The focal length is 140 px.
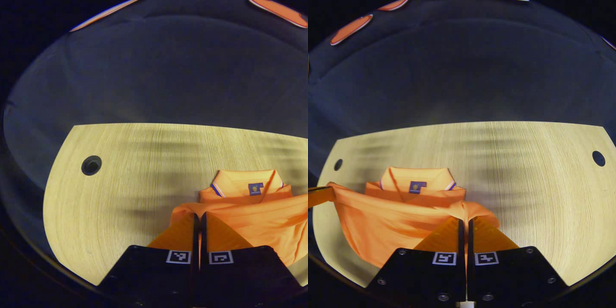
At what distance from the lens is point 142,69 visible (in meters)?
0.223

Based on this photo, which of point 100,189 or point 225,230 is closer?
point 225,230

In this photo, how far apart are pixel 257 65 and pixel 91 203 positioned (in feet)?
1.477

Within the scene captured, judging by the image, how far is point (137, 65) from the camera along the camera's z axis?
0.216m

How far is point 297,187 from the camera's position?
192 millimetres

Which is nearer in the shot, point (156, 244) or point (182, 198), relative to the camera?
point (156, 244)

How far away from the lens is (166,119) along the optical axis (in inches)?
13.59

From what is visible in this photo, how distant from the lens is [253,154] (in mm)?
283

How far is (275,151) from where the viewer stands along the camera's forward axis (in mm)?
275

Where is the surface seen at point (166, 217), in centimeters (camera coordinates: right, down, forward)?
(1.5, 12.9, 22.4)

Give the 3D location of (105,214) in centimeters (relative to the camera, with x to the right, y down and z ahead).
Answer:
(-10.7, 13.0, 23.8)

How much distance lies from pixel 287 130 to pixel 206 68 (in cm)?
36.6

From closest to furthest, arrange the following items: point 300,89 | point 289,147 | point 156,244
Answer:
point 156,244
point 300,89
point 289,147

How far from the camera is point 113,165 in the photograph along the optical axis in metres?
0.313

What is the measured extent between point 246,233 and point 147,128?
360 mm

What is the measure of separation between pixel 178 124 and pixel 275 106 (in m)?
0.265

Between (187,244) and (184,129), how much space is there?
0.326 meters

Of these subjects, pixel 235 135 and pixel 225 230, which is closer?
pixel 225 230

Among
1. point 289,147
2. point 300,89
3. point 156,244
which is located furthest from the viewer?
point 289,147

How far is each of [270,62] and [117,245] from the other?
1.563 ft

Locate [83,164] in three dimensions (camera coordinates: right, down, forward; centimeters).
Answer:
(-19.2, 2.7, 32.5)

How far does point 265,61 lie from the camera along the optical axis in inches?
5.14

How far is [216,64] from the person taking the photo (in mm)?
176
